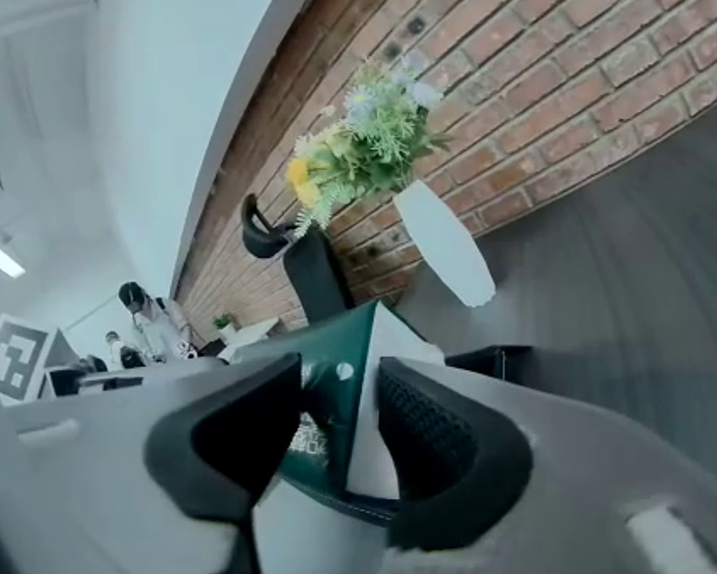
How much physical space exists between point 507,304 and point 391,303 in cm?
51.6

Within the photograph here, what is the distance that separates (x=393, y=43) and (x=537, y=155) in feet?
1.19

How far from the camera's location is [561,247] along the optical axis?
33.2 cm

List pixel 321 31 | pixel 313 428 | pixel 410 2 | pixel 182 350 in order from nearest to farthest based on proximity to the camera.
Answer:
pixel 313 428 → pixel 410 2 → pixel 321 31 → pixel 182 350

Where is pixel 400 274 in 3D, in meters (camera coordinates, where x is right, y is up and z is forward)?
(0.122, 0.036, 0.753)

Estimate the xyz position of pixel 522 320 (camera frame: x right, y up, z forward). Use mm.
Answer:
(203, -47, 299)

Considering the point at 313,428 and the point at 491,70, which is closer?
the point at 313,428

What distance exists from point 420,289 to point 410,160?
326mm

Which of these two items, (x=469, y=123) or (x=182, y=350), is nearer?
(x=469, y=123)

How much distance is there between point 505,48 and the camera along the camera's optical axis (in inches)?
11.74

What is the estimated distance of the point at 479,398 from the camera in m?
0.08

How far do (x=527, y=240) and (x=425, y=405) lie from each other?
44.6 cm

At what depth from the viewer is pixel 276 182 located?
773 mm

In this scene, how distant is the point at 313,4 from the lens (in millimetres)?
357

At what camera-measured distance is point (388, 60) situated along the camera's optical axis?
399mm

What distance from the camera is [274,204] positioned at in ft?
2.77

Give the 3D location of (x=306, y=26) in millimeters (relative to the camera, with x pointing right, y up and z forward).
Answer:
(-113, 600, 401)

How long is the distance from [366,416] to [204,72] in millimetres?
821

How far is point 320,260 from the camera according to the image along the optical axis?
1.927 feet

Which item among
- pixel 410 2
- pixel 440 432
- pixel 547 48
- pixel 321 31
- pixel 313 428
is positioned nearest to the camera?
pixel 440 432

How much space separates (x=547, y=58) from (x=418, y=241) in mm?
403

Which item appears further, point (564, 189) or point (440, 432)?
point (564, 189)

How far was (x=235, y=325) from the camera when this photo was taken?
183.4 centimetres
